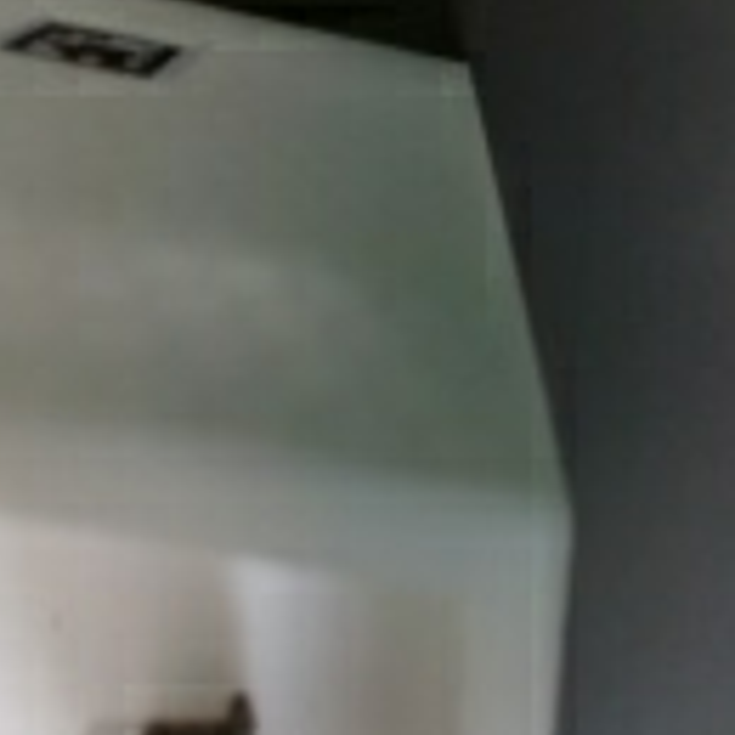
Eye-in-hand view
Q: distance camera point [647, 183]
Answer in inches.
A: 6.8 inches
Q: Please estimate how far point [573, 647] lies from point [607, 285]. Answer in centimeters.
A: 4.6 centimeters
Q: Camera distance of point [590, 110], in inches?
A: 6.8 inches
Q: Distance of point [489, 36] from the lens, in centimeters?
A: 17.0 centimeters
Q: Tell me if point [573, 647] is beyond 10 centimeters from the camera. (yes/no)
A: yes
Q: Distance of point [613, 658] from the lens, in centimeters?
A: 19.1 centimeters
